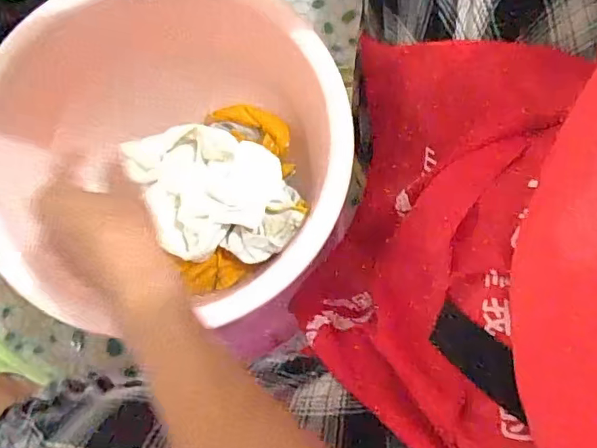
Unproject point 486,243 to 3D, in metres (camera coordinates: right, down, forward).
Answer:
(0.133, 0.014, 0.369)

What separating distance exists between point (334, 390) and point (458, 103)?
0.850ft

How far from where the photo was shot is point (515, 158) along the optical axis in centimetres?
38.6

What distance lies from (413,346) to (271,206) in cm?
22.4

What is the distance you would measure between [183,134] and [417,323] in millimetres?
359

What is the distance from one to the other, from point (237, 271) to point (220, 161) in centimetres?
12.5

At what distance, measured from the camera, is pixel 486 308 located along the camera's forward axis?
1.118ft

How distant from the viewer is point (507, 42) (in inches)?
16.22

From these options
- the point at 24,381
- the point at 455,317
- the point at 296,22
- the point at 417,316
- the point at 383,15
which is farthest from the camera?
the point at 24,381

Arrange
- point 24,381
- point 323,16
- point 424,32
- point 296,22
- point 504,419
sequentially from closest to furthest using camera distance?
point 504,419
point 424,32
point 296,22
point 24,381
point 323,16

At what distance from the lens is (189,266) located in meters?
0.577

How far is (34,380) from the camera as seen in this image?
2.447 ft

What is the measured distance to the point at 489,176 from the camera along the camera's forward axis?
15.71 inches

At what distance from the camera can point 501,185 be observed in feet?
1.259

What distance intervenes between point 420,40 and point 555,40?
105 millimetres

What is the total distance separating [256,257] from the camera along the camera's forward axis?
559mm

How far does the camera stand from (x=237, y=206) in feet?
1.741

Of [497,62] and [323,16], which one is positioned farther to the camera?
[323,16]

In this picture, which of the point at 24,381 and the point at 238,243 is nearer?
the point at 238,243

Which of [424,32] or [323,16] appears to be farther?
[323,16]

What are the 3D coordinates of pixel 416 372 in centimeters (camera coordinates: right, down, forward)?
(8.6, 10.8, 37.8)

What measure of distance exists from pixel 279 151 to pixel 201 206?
13.4 cm

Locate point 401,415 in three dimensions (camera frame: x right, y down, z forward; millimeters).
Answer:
(74, 138, 373)
